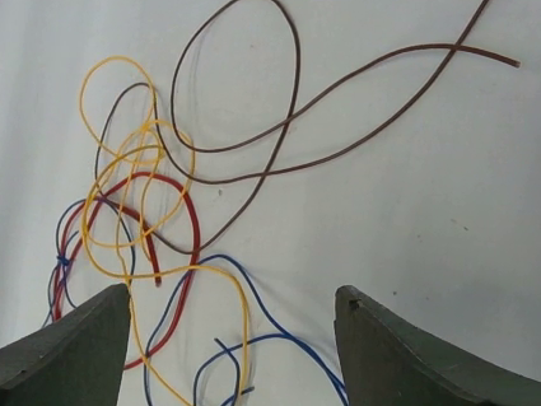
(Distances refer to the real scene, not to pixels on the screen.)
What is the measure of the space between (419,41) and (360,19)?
36 mm

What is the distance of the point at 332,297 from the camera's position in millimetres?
229

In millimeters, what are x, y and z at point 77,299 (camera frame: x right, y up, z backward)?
(-161, -80, -399)

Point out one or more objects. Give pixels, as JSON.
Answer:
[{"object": "red cable", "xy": [183, 293]}, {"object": "blue cable", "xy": [295, 343]}, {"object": "brown cable", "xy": [295, 71]}, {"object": "yellow cable", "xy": [129, 173]}]

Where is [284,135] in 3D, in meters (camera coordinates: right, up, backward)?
(0.007, 0.035, -0.266)

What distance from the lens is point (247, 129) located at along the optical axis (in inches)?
11.31

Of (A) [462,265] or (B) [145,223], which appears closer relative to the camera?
(A) [462,265]

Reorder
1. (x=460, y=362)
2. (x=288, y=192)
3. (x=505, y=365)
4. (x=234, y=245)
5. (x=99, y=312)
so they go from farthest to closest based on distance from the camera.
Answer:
(x=234, y=245) > (x=288, y=192) > (x=505, y=365) > (x=99, y=312) > (x=460, y=362)

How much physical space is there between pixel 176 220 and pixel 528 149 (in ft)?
0.679

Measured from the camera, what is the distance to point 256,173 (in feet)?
0.906

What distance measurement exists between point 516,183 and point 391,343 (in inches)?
4.50

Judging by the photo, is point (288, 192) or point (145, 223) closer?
point (288, 192)

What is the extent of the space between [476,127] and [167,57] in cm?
23.3

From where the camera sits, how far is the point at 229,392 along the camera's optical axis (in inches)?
10.35

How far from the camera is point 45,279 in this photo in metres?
0.448

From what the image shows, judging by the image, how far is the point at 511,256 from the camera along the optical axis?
0.181m

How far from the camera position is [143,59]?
0.381m

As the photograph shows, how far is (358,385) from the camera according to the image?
0.390 feet
